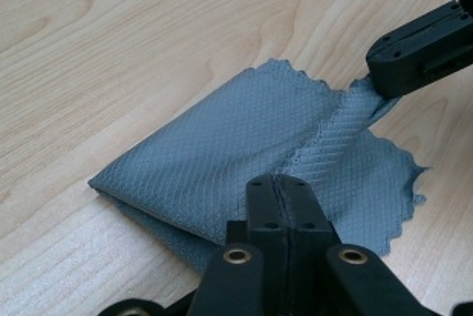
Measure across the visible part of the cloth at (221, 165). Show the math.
Actual size ≈ 16.8 cm
Opposite edges: (95, 176), (404, 150)
Size in pixels = √((404 - 95)² + (176 - 150)²) = 310 px
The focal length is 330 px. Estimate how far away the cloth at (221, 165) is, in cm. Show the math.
Depth = focal length · actual size / size in pixels = 330 · 16.8 / 310 = 17.9 cm
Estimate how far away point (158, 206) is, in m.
0.137
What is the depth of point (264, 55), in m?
0.224
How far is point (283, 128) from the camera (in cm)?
18.7
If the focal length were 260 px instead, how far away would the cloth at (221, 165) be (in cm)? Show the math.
Depth = focal length · actual size / size in pixels = 260 · 16.8 / 310 = 14.1 cm
